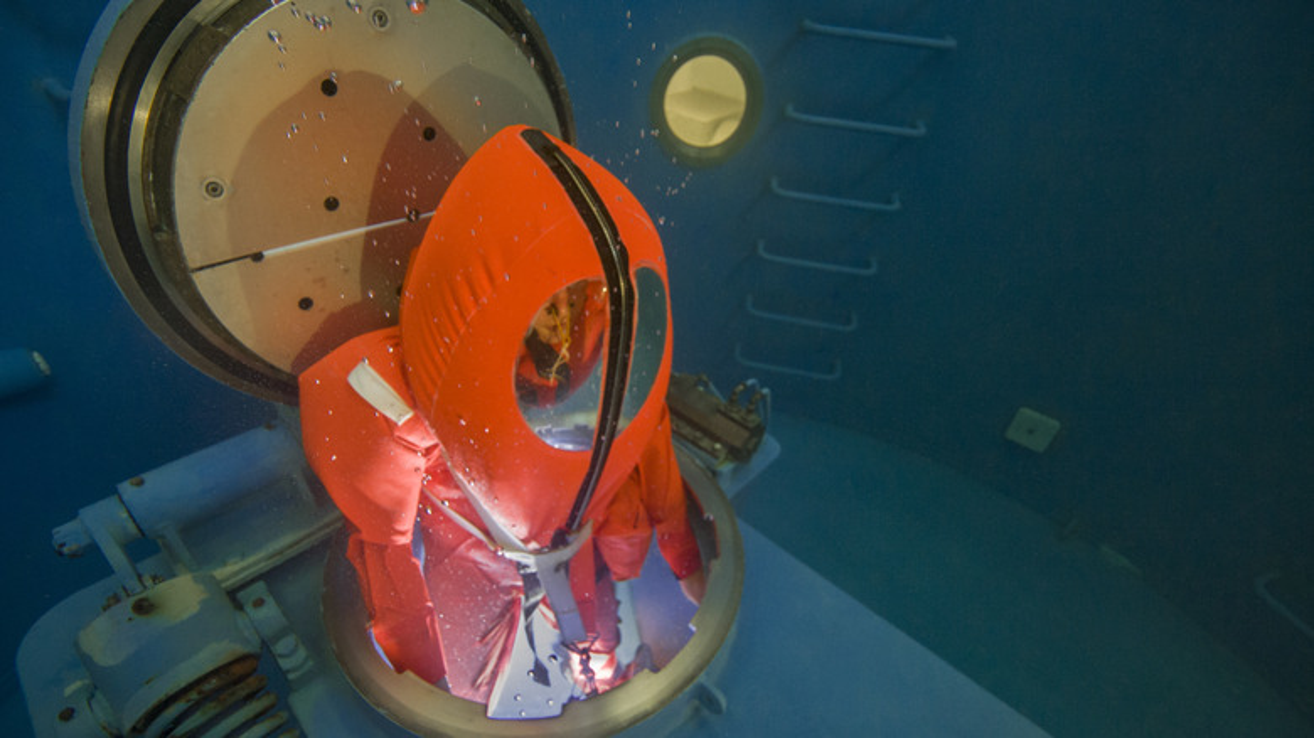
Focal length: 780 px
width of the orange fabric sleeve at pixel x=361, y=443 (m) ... 0.19
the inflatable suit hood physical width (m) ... 0.39
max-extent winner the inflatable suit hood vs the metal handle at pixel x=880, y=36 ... inflatable suit hood
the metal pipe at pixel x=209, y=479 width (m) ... 0.11
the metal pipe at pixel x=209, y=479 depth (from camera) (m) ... 1.38
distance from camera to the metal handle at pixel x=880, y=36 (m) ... 1.79
